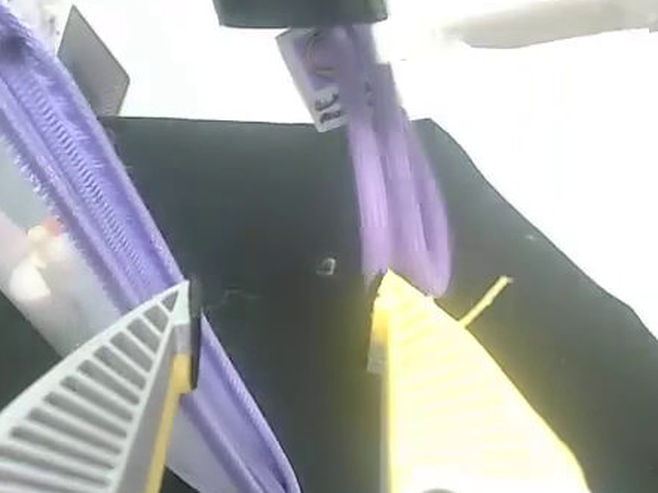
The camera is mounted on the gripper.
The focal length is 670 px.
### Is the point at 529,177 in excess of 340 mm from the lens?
yes

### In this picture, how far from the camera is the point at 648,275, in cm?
Estimated at 71.5 cm.

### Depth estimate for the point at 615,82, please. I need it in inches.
27.9 in, roughly.

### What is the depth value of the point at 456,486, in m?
Its depth is about 0.082 m.

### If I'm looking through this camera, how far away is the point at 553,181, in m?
Roughly 0.774 m.

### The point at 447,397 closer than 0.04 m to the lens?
no

